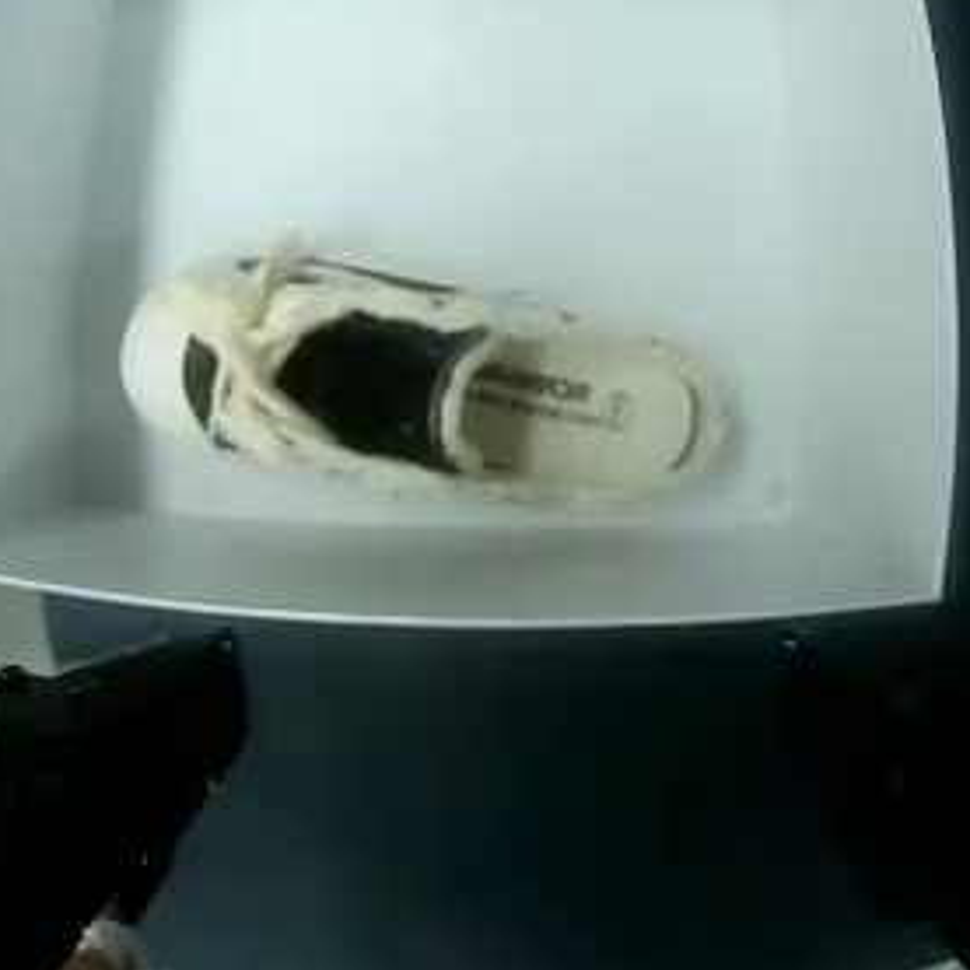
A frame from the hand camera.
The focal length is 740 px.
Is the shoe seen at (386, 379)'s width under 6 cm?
no
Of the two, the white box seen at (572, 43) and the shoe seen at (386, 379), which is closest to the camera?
the shoe
